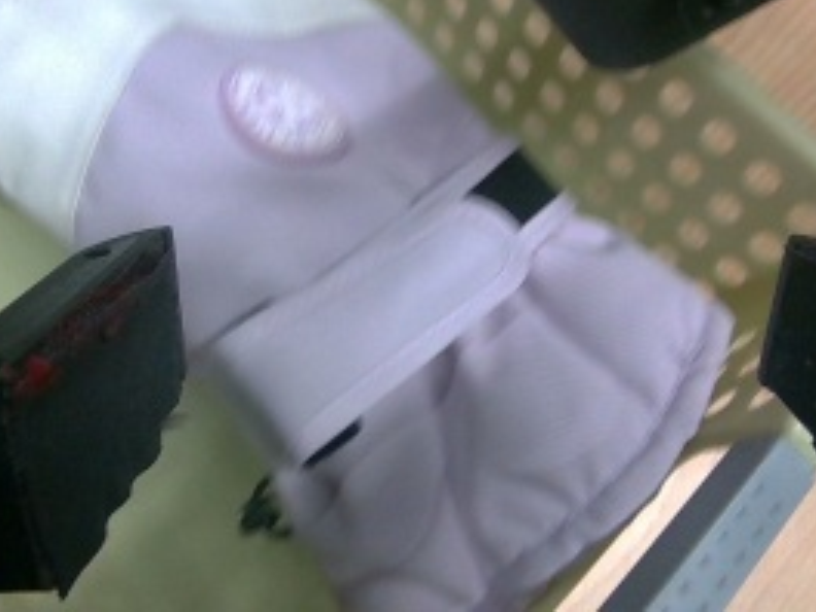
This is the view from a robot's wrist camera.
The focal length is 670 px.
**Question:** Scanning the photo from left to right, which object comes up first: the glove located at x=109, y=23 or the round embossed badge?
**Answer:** The glove.

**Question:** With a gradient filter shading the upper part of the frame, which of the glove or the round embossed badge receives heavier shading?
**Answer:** The glove.

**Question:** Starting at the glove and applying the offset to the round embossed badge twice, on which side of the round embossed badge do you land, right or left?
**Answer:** Right.

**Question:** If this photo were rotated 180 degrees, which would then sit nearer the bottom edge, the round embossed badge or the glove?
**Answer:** The glove.

